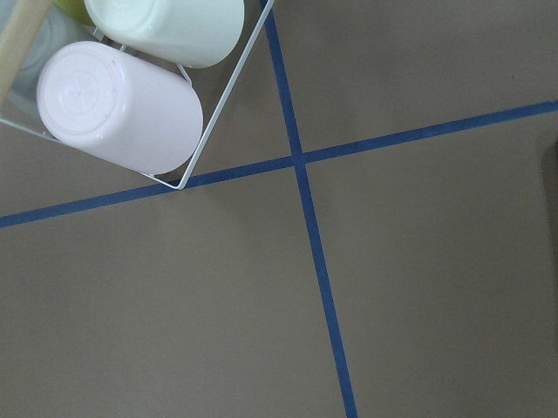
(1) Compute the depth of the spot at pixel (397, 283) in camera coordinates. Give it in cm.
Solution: 36.5 centimeters.
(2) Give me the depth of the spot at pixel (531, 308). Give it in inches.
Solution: 14.2 inches.
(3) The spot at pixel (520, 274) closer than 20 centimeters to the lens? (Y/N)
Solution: N.
